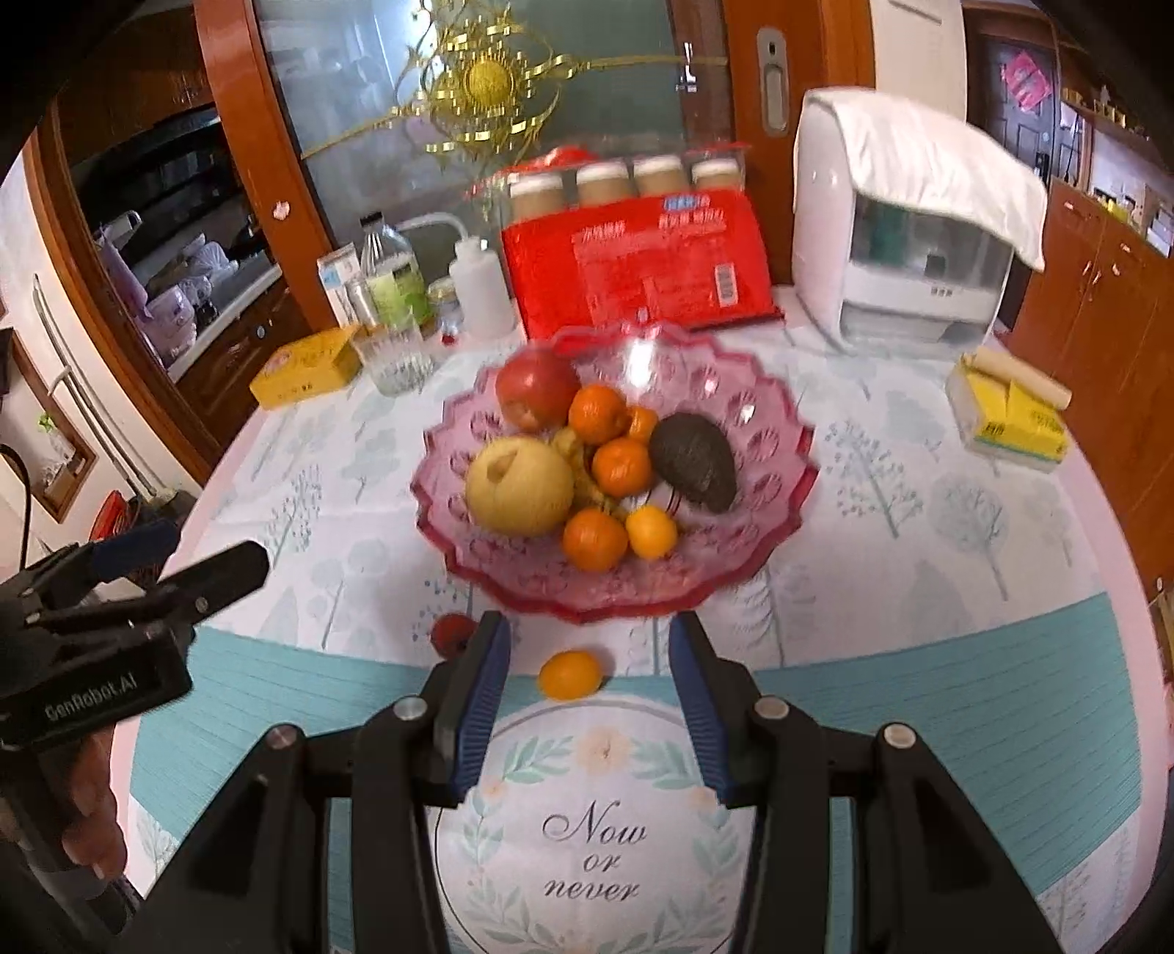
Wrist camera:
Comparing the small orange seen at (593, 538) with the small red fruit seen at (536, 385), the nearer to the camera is the small orange.
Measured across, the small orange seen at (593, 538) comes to 0.040 m.
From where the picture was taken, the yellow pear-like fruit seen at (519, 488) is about 0.266 m away.
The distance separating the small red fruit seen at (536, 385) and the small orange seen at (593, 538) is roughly 0.126 m.
